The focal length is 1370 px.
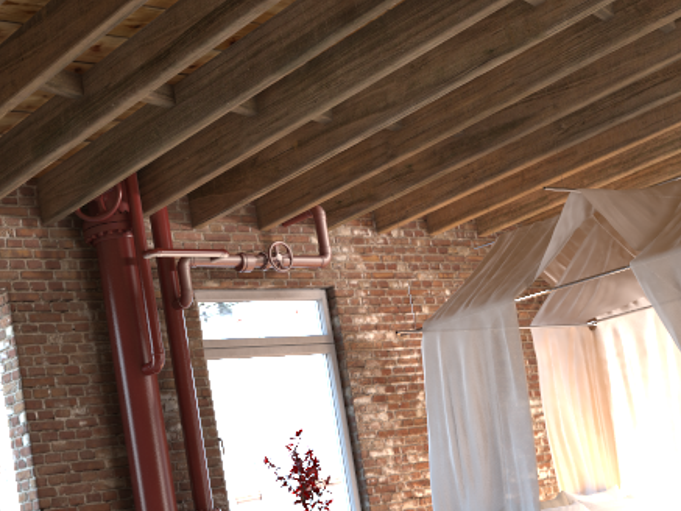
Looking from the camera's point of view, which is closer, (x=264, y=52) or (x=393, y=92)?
(x=264, y=52)

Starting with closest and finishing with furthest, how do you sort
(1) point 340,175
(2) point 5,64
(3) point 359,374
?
1. (2) point 5,64
2. (1) point 340,175
3. (3) point 359,374

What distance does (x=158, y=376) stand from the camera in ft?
28.8

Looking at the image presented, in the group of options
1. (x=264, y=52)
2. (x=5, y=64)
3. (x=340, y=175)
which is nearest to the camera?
(x=5, y=64)

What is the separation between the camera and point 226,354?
9.32 metres

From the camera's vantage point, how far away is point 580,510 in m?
8.95

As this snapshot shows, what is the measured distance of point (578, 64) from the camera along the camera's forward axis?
7811 millimetres

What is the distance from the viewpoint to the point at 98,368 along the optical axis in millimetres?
8487

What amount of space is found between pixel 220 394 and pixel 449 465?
5.71ft

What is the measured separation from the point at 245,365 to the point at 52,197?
187 centimetres

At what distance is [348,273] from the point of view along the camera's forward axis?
10.2 m

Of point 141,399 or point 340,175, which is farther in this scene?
point 340,175

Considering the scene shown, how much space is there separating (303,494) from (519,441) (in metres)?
1.82

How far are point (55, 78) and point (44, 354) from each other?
2.00 m

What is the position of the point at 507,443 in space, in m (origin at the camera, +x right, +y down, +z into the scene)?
(0.99, 1.11, 8.13)

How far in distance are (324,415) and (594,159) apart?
2.59 metres

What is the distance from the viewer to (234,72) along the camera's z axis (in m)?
7.17

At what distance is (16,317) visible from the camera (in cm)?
819

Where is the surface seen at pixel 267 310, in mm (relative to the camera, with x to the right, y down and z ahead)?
(-517, 392, 9697)

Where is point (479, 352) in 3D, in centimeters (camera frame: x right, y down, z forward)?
(83, 59, 828)

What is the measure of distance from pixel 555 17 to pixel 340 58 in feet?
3.68

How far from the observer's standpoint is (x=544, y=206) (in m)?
10.9

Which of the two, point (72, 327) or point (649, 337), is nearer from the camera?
point (72, 327)
